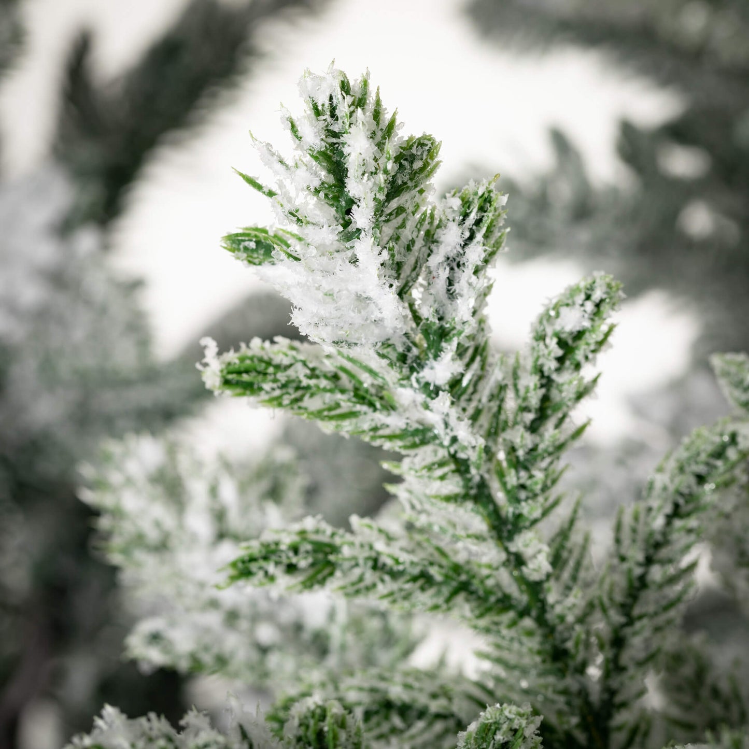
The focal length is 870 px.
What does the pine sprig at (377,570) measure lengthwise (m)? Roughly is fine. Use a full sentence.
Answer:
A ruler laid along the pine sprig at (377,570) would read about 0.06 m.
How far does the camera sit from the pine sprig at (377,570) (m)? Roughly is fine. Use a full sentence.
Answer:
The camera depth at the pine sprig at (377,570) is 0.18 m.
